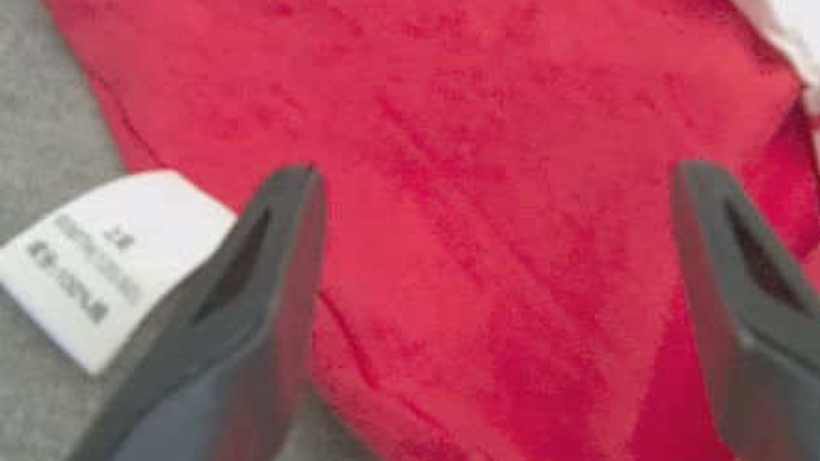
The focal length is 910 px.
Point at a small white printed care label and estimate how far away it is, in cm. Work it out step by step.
Pixel: (101, 264)
Edge pixels: (38, 324), (177, 174)
Apparent size = sqrt((177 - 38)^2 + (324 - 174)^2) = 205 px
Physical size: about 2.9 cm
Depth = focal length * physical size / apparent size = 910 * 2.9 / 205 = 12.9 cm
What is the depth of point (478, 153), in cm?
16.0
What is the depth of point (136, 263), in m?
0.129
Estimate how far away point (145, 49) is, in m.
0.158
